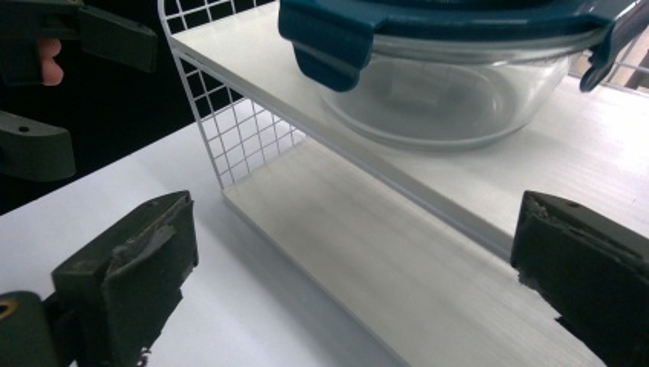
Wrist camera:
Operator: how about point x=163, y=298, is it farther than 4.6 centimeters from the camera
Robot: yes
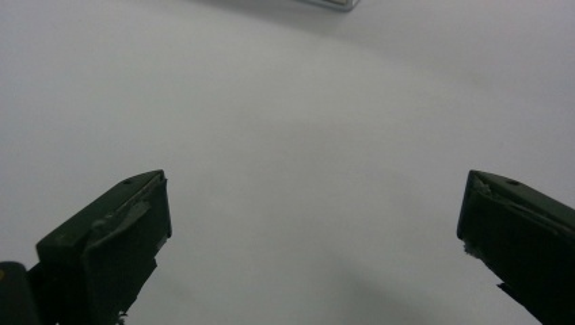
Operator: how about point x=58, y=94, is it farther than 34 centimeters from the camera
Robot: no
